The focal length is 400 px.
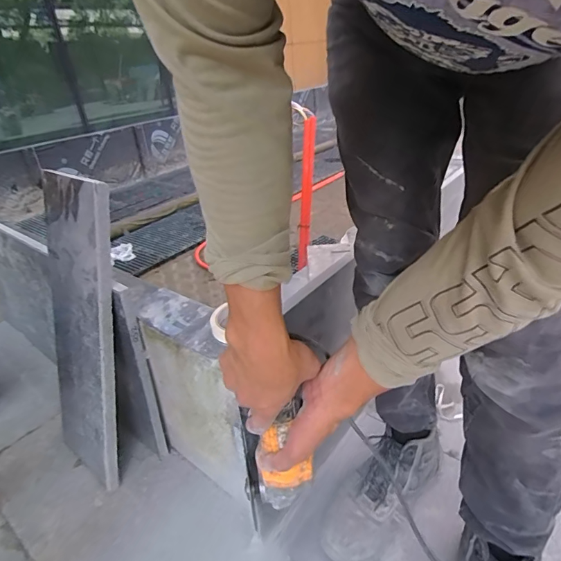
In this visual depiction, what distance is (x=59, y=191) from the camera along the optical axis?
25.89 inches

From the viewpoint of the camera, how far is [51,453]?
34.12 inches

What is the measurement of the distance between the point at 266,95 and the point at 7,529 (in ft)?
2.939

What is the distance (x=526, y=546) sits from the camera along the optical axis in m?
0.496

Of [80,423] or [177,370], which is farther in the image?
[80,423]

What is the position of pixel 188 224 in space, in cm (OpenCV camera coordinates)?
(-62.1, -38.0, 263.0)

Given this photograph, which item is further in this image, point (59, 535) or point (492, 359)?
point (59, 535)

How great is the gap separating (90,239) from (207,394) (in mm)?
310

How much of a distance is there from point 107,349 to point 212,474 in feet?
1.056

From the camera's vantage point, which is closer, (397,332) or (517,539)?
(397,332)

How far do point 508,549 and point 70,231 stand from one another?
78.4 cm

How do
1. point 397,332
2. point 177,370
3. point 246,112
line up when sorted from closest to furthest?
point 246,112
point 397,332
point 177,370

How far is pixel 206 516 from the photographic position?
0.730 m

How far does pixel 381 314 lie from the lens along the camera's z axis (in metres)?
0.380

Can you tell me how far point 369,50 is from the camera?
0.456m

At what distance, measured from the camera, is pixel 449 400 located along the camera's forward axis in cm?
89.9

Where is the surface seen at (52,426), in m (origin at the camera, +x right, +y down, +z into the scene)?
(-0.543, 0.348, 0.936)

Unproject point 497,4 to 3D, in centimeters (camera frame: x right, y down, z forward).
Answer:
(9.1, -11.6, 16.6)

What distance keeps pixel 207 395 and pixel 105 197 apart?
347mm

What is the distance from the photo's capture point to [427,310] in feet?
1.099

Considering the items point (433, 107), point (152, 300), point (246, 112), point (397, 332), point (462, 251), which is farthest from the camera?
point (152, 300)

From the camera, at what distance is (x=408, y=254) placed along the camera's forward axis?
504 millimetres

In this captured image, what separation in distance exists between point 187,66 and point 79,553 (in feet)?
2.633
